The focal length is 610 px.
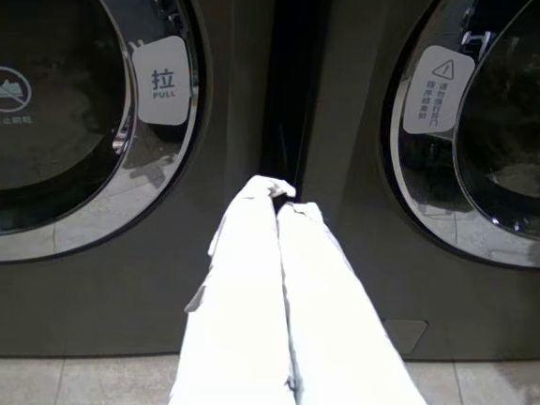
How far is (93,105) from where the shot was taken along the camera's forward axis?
0.621 metres

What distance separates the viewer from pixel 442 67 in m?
0.606

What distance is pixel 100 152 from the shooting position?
26.33 inches

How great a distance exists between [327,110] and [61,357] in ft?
2.093

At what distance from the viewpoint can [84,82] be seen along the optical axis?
60.0 centimetres

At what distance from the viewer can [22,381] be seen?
3.208ft

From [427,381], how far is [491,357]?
0.384 feet

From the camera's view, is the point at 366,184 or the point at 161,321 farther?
the point at 161,321

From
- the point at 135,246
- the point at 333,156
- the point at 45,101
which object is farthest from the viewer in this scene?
the point at 135,246

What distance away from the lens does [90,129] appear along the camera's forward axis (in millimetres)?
646

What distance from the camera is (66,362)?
1008 mm

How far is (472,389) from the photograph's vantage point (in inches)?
41.12

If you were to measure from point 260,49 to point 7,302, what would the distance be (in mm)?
527

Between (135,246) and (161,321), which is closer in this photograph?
(135,246)

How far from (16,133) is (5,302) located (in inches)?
12.81

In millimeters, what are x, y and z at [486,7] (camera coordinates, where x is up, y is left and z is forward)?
(166, -183, 562)

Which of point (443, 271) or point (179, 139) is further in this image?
point (443, 271)

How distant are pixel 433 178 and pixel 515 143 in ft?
0.295

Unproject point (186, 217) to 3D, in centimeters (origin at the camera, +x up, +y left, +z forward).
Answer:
(-1.9, 10.7, 76.8)

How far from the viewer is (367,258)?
83.5cm

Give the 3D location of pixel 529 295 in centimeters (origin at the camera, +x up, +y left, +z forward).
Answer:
(-13.6, -37.0, 91.8)

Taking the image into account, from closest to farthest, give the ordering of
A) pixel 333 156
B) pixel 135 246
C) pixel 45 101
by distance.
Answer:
1. pixel 45 101
2. pixel 333 156
3. pixel 135 246

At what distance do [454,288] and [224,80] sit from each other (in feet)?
1.558
